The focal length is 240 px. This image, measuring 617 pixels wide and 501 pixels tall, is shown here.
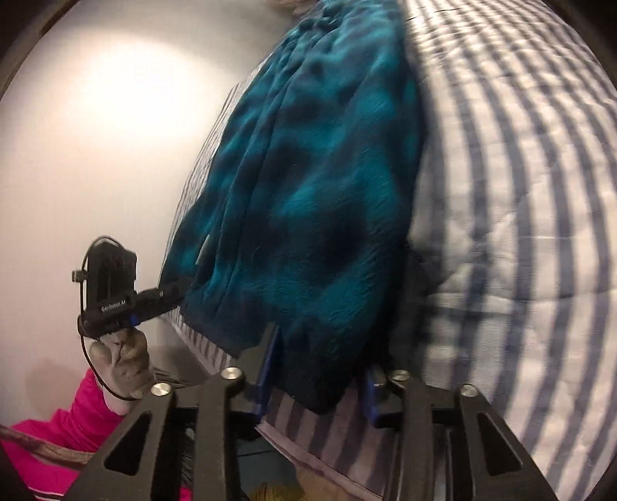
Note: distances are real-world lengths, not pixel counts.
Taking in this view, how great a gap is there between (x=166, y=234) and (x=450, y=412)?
705 mm

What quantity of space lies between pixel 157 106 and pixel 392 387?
2.737ft

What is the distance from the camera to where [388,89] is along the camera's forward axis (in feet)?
0.32

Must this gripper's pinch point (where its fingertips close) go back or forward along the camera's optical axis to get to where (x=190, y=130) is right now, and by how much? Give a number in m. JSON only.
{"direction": "forward", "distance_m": 0.463}

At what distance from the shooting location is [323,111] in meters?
0.13

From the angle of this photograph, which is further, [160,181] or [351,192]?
[160,181]

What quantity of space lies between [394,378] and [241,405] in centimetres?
5.3

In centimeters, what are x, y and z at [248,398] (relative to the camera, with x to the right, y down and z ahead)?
(-1.9, 4.4, 6.7)

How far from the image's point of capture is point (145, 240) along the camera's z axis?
0.54m

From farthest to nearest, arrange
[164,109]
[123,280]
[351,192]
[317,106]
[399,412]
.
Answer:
[164,109]
[123,280]
[317,106]
[351,192]
[399,412]

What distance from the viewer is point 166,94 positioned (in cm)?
50.6

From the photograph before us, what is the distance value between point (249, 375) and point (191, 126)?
78.0 centimetres

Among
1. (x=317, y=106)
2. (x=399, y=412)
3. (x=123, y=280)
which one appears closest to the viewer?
(x=399, y=412)

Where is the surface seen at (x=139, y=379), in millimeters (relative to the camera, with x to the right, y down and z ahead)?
(-263, 180, 268)

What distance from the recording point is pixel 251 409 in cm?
6.2

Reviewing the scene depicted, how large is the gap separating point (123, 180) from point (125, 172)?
2.4 cm

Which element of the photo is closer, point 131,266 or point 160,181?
point 131,266

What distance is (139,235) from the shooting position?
0.53 m

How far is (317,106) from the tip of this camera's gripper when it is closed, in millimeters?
140

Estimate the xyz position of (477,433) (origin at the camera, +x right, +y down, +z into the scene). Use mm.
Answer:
(50, 50, 42)

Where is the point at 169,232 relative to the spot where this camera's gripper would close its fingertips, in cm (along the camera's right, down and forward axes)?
(-39.4, -12.4, 46.2)

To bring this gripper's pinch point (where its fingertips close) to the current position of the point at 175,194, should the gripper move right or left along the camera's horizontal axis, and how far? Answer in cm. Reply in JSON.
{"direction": "left", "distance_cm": 38.5}

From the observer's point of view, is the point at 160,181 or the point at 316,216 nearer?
the point at 316,216

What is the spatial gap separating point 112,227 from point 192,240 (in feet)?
1.46

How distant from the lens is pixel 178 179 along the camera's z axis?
1.936 ft

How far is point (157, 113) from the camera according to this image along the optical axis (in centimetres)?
50.4

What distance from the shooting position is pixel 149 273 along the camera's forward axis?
1.809 ft
